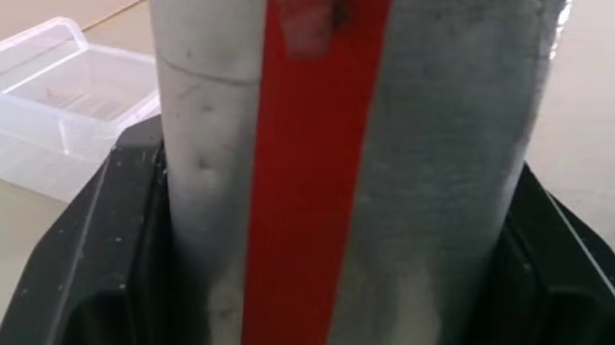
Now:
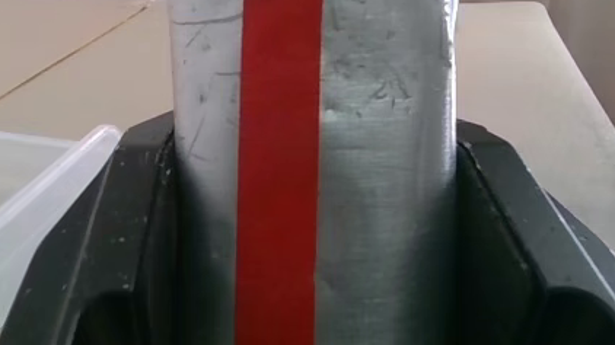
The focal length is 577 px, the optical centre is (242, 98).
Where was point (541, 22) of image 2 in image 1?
out of view
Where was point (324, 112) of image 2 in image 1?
moved
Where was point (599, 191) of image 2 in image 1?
out of view
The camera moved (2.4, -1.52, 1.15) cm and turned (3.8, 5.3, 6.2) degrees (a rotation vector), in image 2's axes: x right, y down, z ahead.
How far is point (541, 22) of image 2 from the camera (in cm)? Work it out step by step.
In image 1: out of view, so can't triangulate
Depth by eye ≈ 51.0 cm
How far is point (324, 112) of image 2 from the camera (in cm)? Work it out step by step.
In image 1: it moved, so can't triangulate
Depth by eye ≈ 6.4 cm
